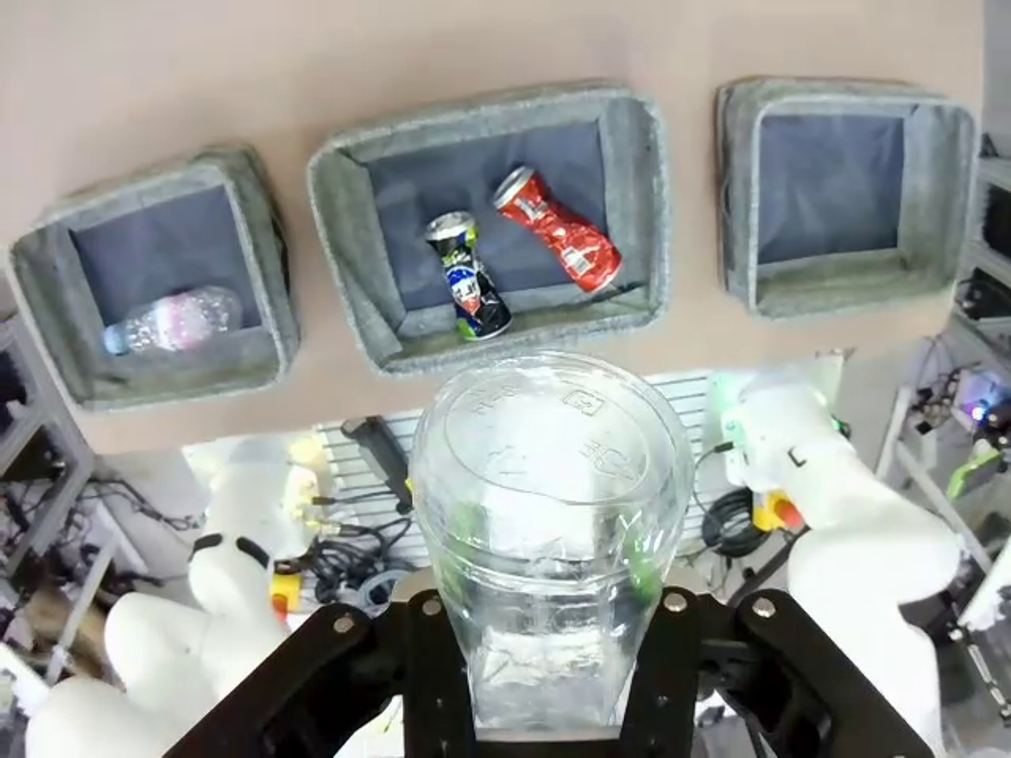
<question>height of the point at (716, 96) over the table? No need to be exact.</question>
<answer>Its height is 0 centimeters.</answer>
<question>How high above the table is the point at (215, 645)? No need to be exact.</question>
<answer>Its height is 21 centimeters.</answer>
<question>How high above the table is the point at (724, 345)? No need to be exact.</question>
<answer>It's 0 centimeters up.</answer>
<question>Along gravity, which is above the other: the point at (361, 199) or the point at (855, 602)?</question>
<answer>It's the point at (855, 602).</answer>
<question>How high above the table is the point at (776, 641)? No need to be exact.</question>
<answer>It's 48 centimeters up.</answer>
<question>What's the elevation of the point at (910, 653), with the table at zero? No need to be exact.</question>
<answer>Its height is 34 centimeters.</answer>
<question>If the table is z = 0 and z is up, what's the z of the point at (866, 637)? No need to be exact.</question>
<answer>It's 30 centimeters up.</answer>
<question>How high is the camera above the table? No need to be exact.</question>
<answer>It's 53 centimeters up.</answer>
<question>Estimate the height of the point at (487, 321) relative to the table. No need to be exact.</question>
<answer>It's 6 centimeters up.</answer>
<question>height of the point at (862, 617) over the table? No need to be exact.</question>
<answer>It's 28 centimeters up.</answer>
